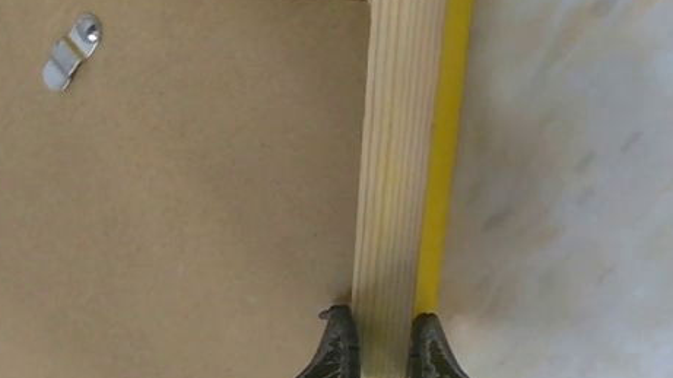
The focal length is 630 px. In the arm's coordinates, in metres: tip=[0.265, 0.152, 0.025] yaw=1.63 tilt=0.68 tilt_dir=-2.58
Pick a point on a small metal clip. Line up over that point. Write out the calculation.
Small metal clip: pixel (72, 50)
Going straight down, the gripper lands at: (409, 312)
Gap right in the image ≈ -0.091 m
Gap up in the image ≈ 0.063 m
Image right, in the arm's axes = (cos(yaw), sin(yaw)) = (cos(1.63), sin(1.63)) = (-0.059, 0.998)
Image up, in the arm's axes = (-sin(yaw), cos(yaw)) = (-0.998, -0.059)
Move = gap right × image right + gap up × image up = -0.091 × (-0.059, 0.998) + 0.063 × (-0.998, -0.059) = (-0.058, -0.095) m
Target = tip + move = (0.265, 0.152) + (-0.058, -0.095) = (0.207, 0.057) m
Length of the move = √((-0.058)² + (-0.095)²) = 0.111 m
Already lined up (within 0.02 m)? 0.111 ≥ 0.02, so no
